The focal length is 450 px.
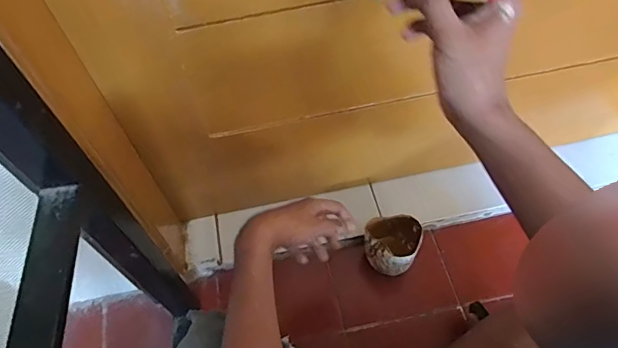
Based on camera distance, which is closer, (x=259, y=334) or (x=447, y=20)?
(x=447, y=20)

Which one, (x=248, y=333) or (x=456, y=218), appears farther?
(x=456, y=218)

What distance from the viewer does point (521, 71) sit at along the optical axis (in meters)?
0.965

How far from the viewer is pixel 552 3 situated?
0.829 meters

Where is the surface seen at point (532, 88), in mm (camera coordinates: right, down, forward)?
(495, -188, 1015)

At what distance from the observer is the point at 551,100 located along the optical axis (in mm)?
1010

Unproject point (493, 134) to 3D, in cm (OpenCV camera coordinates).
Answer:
(15.0, -3.2, 37.0)

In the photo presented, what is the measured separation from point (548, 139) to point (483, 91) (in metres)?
0.813

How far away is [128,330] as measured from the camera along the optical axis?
78.3cm

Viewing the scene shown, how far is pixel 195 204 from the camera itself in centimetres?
82.6

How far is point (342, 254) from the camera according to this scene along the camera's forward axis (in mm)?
909

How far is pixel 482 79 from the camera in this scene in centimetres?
35.6

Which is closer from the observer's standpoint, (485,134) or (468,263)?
(485,134)

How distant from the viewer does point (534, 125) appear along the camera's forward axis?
3.458ft

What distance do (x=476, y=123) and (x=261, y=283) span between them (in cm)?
26.9

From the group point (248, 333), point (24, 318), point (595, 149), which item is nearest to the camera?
point (24, 318)

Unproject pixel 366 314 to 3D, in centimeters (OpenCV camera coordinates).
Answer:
(12.0, 29.2, 91.9)

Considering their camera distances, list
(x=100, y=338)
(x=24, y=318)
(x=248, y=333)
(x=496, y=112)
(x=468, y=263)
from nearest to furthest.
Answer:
(x=24, y=318)
(x=496, y=112)
(x=248, y=333)
(x=100, y=338)
(x=468, y=263)

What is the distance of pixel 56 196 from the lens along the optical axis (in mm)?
357

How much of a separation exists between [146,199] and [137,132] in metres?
0.142

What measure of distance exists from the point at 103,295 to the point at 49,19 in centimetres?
54.5

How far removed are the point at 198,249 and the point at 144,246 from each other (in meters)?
0.273

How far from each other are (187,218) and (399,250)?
0.401 m
